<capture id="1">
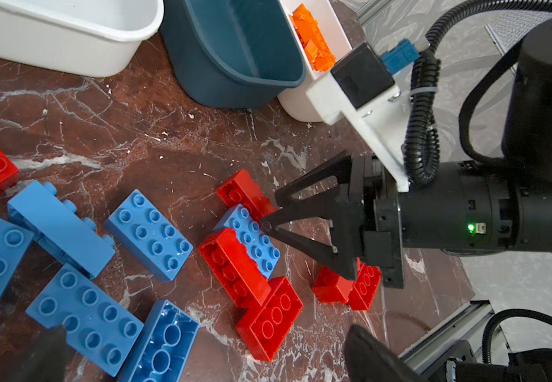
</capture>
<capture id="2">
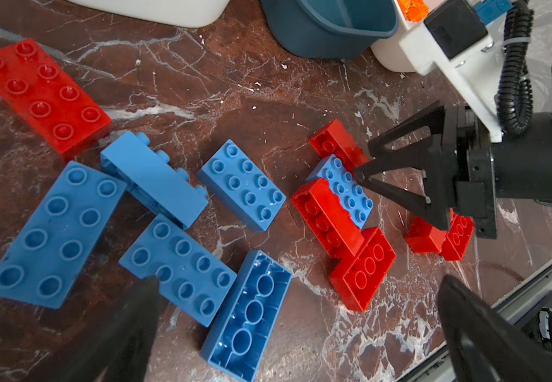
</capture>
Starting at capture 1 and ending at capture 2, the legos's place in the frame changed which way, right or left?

right

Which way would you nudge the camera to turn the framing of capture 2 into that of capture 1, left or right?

right

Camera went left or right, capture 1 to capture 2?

left

